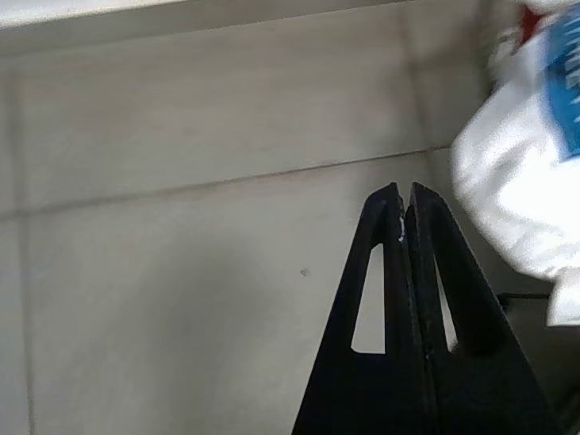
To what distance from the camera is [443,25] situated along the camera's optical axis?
2.504 ft

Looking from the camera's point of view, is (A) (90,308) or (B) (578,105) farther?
(A) (90,308)

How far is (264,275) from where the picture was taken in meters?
0.738

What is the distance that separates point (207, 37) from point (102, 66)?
16.0 centimetres

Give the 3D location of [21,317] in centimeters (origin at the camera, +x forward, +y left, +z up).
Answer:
(76.6, 36.7, -13.9)

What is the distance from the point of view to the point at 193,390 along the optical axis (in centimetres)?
72.2

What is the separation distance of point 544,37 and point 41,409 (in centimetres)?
75.4

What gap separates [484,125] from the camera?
366 mm

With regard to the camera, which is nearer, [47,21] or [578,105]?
[578,105]

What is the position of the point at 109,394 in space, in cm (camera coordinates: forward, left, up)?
(73.4, 24.1, -24.0)

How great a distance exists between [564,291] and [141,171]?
601mm

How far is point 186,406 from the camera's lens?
2.361ft

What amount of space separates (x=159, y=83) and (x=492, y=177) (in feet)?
1.873

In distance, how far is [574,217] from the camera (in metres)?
0.342

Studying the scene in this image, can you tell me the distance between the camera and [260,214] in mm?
752

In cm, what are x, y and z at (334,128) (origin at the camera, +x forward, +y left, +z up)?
(75.9, -6.8, 13.2)

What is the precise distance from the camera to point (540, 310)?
658 millimetres

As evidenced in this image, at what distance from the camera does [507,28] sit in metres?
0.396

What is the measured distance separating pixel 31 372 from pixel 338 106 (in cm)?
56.6

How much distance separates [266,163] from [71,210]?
0.287 metres
